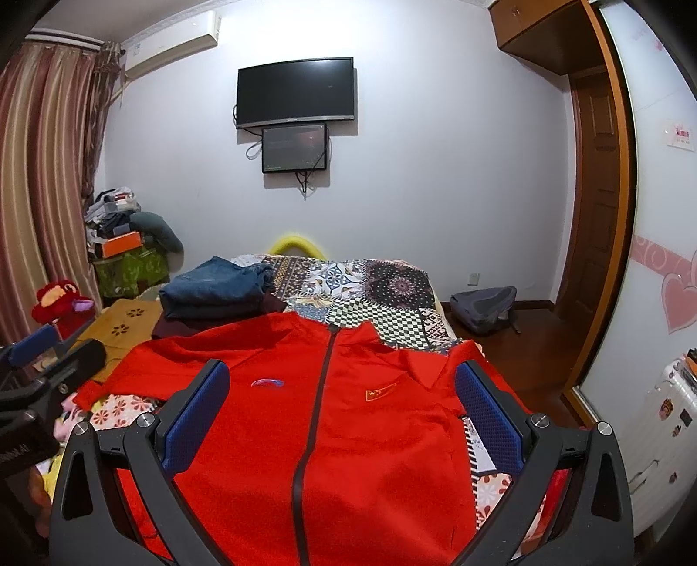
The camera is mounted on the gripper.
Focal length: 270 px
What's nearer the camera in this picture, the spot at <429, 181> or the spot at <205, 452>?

the spot at <205, 452>

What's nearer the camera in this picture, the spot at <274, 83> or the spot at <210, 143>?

the spot at <274, 83>

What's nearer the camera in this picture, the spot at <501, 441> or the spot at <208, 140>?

the spot at <501, 441>

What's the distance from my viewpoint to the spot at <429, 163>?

around 1.45 metres

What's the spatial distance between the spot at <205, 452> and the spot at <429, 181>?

around 1.67 metres

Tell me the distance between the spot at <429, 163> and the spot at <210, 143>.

around 1.39 metres

